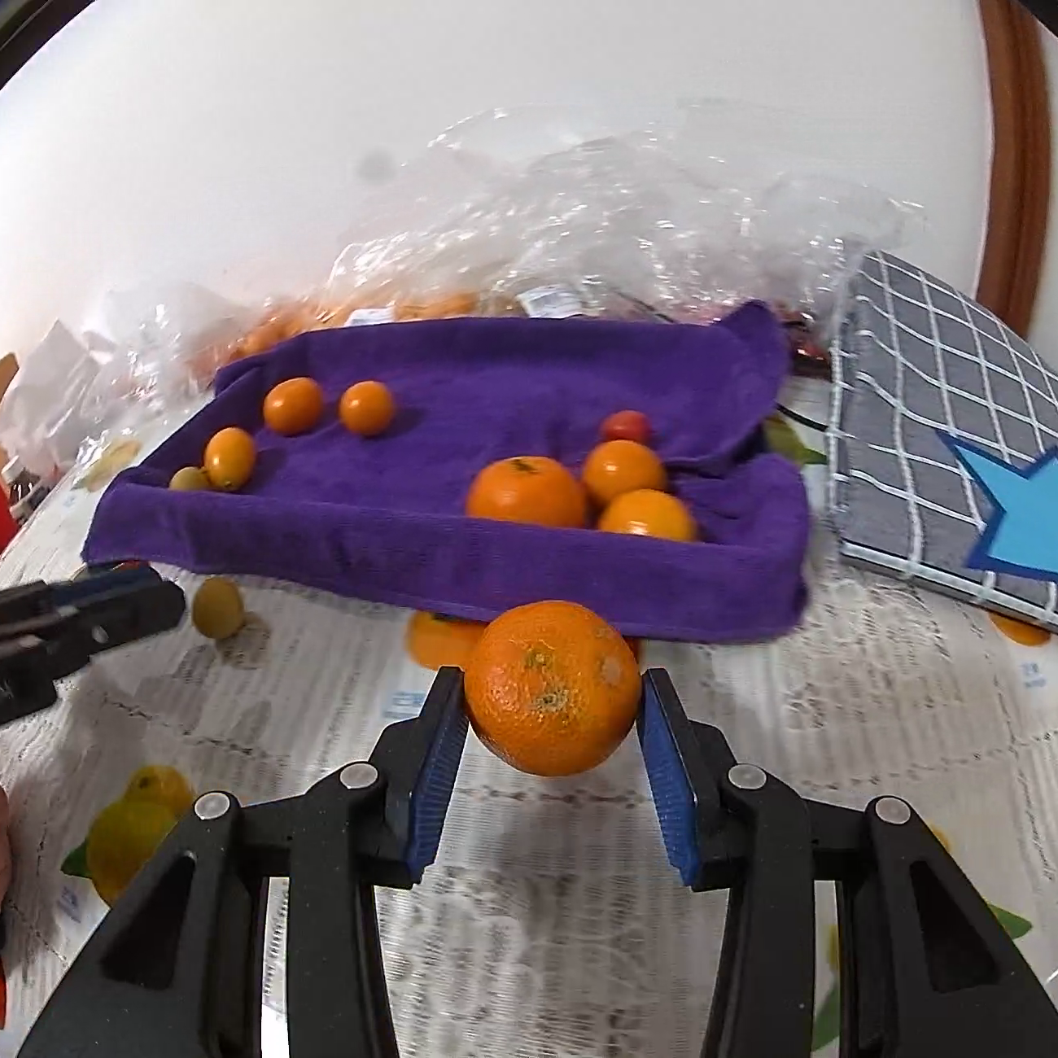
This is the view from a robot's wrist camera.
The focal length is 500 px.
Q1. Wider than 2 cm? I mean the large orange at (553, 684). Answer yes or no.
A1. yes

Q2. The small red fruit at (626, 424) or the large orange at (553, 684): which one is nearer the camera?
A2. large orange

